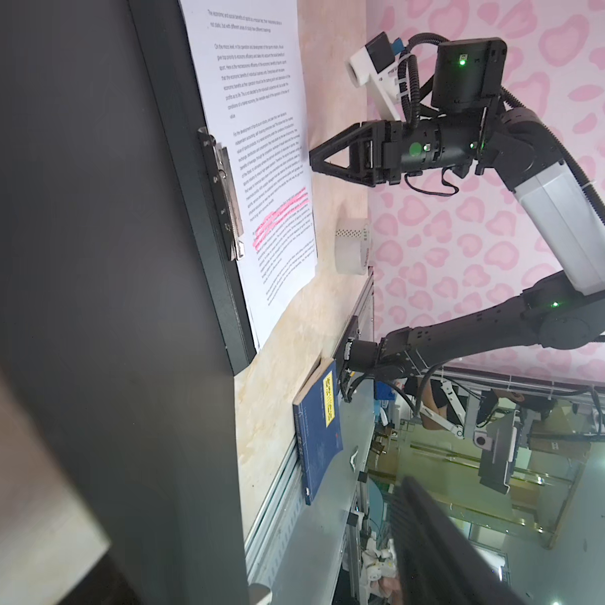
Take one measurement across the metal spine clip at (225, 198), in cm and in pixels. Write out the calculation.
Actual size ≈ 9.7 cm
Edges: (211, 135), (240, 258)
Apparent size = sqrt((240 - 211)^2 + (258 - 135)^2) = 126 px
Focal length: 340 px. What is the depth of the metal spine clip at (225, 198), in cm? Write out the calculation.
Distance from the camera = focal length * actual size / apparent size = 340 * 9.7 / 126 = 26.2 cm
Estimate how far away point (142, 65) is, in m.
0.199
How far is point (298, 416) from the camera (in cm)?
48.4
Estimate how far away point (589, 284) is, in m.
0.420
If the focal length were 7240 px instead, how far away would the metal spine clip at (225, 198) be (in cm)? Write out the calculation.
Distance from the camera = focal length * actual size / apparent size = 7240 * 9.7 / 126 = 557.4 cm
